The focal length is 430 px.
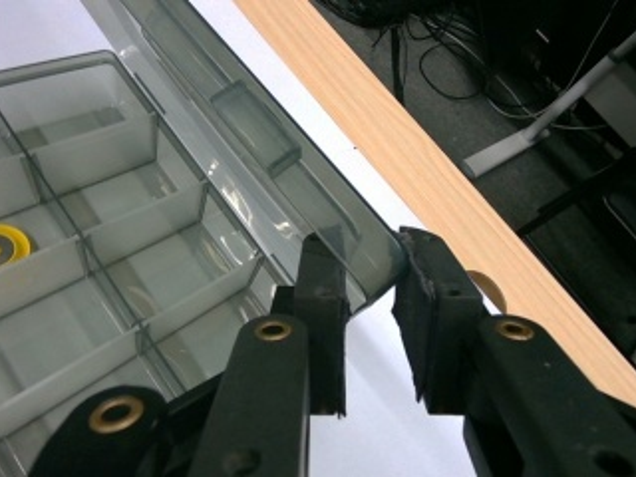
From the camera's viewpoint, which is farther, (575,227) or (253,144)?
(575,227)

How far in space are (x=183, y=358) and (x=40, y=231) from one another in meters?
0.098

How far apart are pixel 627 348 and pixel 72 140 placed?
1.515 meters

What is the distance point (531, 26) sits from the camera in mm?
1361

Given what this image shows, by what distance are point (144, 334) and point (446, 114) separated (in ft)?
4.735

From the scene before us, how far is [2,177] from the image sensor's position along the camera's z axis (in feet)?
0.659

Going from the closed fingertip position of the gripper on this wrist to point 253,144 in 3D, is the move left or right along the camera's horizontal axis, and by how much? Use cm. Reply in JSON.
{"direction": "left", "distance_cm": 2.8}

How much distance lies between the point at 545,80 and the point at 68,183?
1.896 meters

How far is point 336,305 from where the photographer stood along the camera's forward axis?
3.02 inches

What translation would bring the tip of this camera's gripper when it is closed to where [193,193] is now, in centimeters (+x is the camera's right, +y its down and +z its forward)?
(-7.6, -2.9, 11.0)

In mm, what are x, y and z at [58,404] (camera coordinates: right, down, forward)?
(-114, 73, 192)

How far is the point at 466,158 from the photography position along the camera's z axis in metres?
1.380

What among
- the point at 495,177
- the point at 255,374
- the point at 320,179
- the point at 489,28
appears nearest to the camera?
the point at 255,374

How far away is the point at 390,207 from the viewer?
30.9cm

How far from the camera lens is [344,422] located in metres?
0.229

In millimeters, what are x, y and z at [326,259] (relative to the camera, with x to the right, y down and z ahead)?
(2, 4, 92)

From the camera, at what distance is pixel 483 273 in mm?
342

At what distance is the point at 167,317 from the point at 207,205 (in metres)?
0.071

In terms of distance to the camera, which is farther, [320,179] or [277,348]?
[320,179]

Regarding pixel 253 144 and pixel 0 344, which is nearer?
pixel 253 144

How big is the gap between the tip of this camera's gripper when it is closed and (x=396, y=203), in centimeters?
20.8

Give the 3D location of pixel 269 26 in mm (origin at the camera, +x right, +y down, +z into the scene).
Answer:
(-44, -193, 393)

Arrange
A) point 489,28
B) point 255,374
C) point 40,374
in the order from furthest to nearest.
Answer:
point 489,28, point 40,374, point 255,374

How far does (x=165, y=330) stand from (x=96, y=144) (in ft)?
0.331

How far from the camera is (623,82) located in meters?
1.222

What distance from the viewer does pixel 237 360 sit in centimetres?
6.3

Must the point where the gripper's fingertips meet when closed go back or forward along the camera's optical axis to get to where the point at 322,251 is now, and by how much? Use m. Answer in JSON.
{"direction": "back", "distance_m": 0.017}
